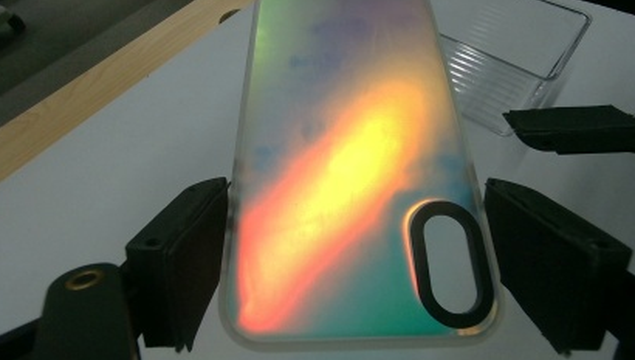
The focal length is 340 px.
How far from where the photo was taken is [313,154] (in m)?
0.092

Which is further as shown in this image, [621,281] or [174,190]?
[174,190]

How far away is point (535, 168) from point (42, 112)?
0.513 meters

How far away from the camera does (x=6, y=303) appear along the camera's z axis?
255mm

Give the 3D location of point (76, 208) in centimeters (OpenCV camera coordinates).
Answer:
(-21.0, 2.5, 29.3)

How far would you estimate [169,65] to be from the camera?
0.376 meters

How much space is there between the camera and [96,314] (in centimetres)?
5.5

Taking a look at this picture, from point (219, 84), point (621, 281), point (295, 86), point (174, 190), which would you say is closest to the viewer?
point (621, 281)

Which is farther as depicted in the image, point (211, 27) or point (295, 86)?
point (211, 27)

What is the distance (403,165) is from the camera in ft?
0.292

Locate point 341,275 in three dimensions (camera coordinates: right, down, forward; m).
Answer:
(0.006, 0.022, 0.077)

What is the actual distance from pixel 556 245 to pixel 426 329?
0.032 meters

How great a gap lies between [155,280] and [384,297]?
4.8cm

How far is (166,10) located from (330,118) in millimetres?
1646

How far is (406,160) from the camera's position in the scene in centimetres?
9.0

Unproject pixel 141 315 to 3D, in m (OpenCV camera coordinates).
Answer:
(-0.035, 0.027, 0.066)

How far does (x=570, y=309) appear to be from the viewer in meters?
0.063

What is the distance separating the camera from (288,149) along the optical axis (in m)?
0.093

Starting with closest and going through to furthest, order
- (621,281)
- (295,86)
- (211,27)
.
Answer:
(621,281), (295,86), (211,27)

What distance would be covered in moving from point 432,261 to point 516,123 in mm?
153

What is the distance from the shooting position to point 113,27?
4.560 feet

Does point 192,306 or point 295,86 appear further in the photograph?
point 295,86

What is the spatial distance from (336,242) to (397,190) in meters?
0.021
